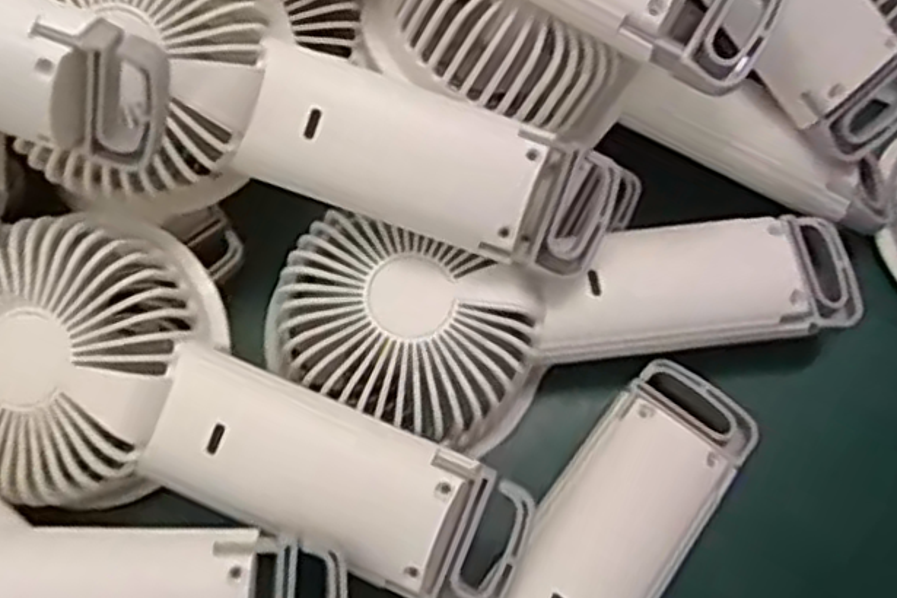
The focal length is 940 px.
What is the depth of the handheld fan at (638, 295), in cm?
28.9
